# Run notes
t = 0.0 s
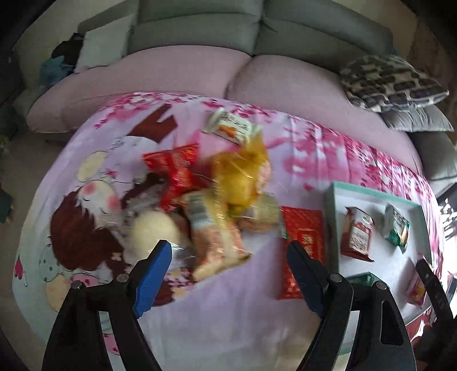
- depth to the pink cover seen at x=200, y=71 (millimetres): 427
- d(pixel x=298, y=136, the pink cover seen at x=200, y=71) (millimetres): 367
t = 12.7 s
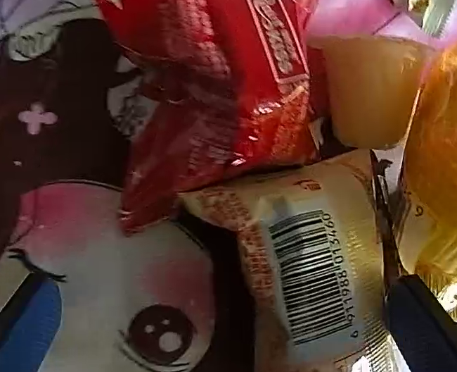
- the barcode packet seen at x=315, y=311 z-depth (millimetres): 98
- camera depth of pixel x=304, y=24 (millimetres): 103
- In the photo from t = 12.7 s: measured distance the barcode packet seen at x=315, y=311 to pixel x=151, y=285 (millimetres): 50
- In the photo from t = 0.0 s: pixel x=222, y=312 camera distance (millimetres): 155
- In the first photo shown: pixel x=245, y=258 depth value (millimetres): 170
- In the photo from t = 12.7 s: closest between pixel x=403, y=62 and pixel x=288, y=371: pixel x=288, y=371
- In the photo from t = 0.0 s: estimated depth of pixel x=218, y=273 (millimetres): 170
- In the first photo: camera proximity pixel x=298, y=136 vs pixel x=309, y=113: pixel x=298, y=136
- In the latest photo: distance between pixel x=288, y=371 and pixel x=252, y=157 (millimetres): 53
